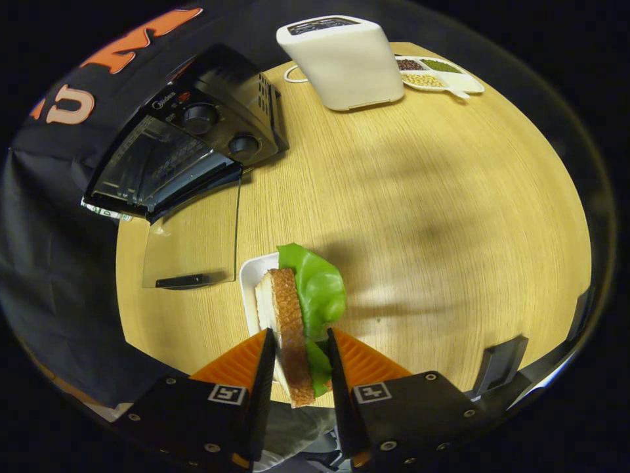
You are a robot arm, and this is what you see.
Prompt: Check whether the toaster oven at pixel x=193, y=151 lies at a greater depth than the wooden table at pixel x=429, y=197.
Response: yes

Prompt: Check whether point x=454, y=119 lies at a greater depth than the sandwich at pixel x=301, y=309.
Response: yes

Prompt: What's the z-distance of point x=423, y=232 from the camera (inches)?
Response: roughly 7.9 in

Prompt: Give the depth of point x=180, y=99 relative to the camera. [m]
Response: roughly 0.129 m

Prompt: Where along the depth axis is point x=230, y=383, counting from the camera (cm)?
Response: roughly 7.0 cm

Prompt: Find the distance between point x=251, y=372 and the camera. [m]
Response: roughly 0.082 m

